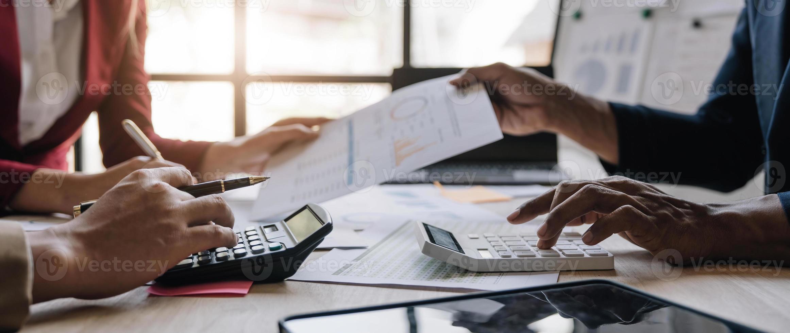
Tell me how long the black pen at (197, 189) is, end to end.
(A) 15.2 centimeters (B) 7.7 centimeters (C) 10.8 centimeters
(A) 15.2 centimeters
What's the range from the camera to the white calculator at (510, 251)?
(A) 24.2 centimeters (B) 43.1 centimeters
(B) 43.1 centimeters
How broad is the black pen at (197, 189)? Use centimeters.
1.0 centimeters.
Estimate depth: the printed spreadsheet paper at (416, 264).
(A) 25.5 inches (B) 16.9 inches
(B) 16.9 inches
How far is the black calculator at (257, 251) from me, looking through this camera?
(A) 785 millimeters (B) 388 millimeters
(B) 388 millimeters
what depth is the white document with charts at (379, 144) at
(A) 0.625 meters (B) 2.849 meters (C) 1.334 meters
(A) 0.625 meters
